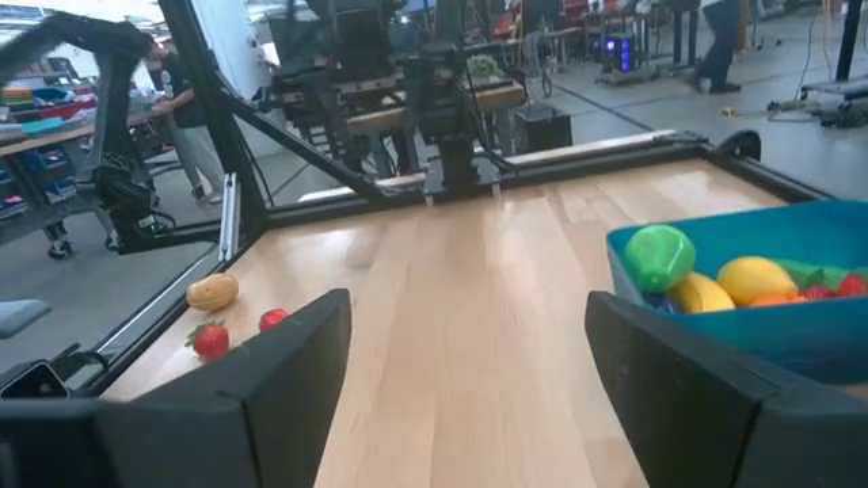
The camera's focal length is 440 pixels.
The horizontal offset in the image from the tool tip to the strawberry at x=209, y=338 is 23 centimetres to the left.
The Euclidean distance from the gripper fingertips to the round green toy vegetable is 26 centimetres.
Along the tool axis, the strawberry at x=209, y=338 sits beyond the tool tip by 27 centimetres.
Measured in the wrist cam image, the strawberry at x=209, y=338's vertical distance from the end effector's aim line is 18 centimetres down.
